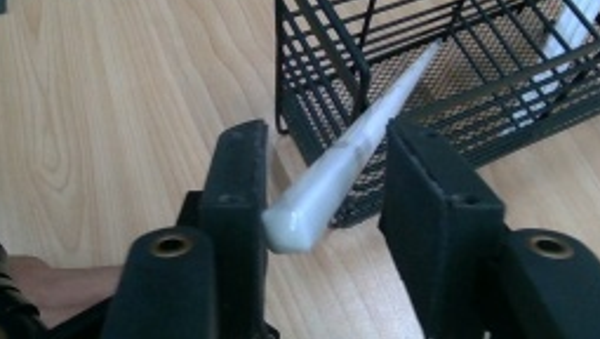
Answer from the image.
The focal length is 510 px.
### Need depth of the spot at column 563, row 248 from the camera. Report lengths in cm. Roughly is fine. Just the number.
7

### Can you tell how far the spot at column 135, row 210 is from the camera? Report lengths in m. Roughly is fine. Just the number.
0.28

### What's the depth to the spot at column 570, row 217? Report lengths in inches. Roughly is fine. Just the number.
11

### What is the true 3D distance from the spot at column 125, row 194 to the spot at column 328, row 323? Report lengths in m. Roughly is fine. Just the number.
0.13

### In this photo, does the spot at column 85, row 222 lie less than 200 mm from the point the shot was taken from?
no

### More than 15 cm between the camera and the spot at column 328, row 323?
yes

